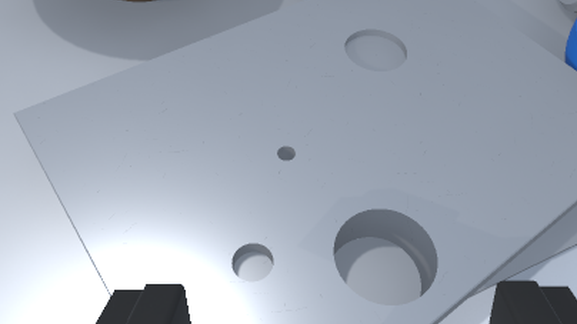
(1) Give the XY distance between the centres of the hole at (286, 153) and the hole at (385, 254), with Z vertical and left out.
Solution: 2 inches.
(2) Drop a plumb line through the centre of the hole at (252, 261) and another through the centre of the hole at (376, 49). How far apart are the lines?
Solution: 5 inches.
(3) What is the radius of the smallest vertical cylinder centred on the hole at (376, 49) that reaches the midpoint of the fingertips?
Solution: 5 inches.
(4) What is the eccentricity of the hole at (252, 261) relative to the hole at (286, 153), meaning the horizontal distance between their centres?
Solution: 2 inches.
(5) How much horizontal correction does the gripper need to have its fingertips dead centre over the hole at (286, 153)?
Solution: 3 inches.
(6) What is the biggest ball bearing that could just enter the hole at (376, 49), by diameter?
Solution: 1 inch.
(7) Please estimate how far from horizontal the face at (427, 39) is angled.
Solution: 0 deg.
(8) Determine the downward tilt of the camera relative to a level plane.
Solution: 54 deg.
